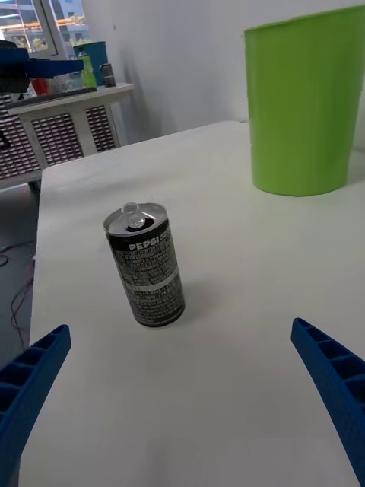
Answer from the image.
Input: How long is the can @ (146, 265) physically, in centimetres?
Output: Best guess, 11.2cm.
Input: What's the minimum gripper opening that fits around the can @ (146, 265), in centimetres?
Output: 5.0cm
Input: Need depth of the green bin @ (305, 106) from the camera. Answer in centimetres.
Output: It's 38.0cm away.
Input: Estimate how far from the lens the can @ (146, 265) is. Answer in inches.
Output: Maybe 9.2in.
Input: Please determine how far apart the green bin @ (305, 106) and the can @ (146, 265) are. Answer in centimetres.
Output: They're about 30.6cm apart.
